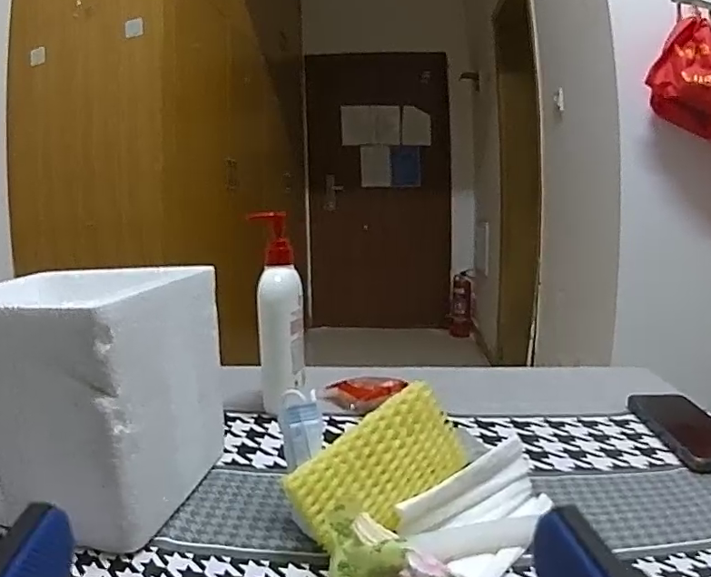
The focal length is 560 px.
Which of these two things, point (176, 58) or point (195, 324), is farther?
point (176, 58)

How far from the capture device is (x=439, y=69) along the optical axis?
12.566 feet

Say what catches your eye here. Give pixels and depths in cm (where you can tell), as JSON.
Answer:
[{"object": "red packet", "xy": [369, 392]}, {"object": "green-pink tissue pack", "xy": [391, 570], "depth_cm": 25.8}, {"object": "white foam box", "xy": [69, 411], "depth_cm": 28.0}, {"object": "white pump bottle", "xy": [281, 320], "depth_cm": 52.5}, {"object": "blue face mask", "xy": [300, 425], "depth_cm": 33.2}, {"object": "yellow sponge", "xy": [378, 456], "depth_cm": 32.4}]

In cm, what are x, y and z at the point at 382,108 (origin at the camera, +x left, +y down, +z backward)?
(-21.4, -131.5, -391.6)

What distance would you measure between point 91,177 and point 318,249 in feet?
8.531

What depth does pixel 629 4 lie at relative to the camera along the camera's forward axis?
1265 millimetres

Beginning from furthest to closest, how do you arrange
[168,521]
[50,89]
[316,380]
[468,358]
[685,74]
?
[468,358], [50,89], [685,74], [316,380], [168,521]

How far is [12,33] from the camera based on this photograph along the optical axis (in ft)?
4.879

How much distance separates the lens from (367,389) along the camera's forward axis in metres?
0.551

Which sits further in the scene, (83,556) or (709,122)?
(709,122)

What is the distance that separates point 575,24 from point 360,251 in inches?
105.18

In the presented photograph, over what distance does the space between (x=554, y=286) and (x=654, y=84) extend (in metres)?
0.925

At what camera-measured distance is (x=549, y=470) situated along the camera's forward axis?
417 mm

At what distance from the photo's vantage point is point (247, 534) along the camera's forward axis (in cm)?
33.2

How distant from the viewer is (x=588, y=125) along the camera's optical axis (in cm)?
155.5

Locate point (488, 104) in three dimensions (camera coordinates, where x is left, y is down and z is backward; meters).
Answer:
(-0.809, -1.108, -3.156)

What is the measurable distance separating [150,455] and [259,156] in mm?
2512

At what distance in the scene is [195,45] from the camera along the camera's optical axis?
1.754 metres
